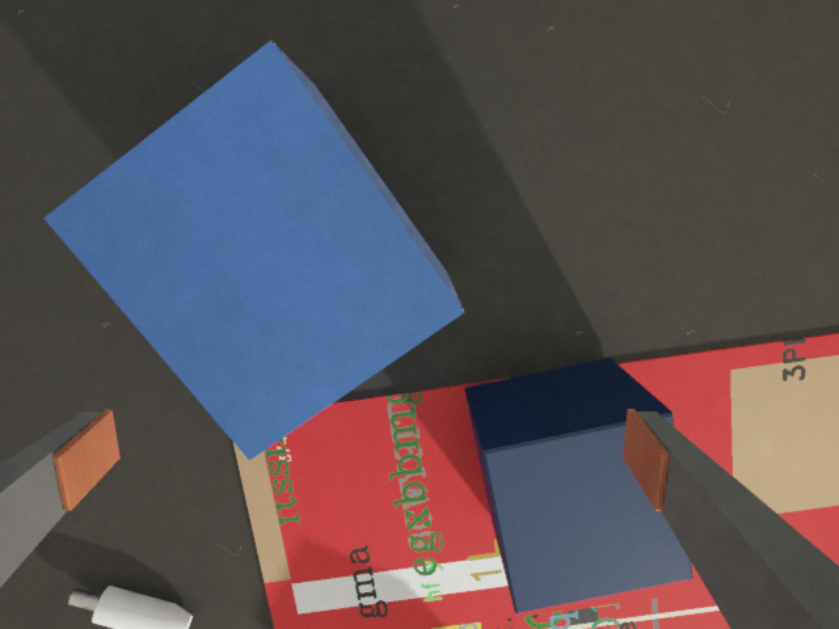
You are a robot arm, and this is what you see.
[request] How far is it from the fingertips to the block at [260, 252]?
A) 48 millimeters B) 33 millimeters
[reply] A) 48 millimeters
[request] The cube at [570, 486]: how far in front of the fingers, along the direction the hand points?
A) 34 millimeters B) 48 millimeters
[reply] A) 34 millimeters
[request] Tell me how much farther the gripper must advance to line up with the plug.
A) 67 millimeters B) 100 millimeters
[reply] A) 67 millimeters
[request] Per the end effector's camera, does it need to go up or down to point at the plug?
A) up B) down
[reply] B) down
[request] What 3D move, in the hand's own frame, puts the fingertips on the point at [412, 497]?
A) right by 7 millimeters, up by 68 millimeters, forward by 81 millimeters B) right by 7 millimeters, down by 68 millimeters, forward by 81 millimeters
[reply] B) right by 7 millimeters, down by 68 millimeters, forward by 81 millimeters
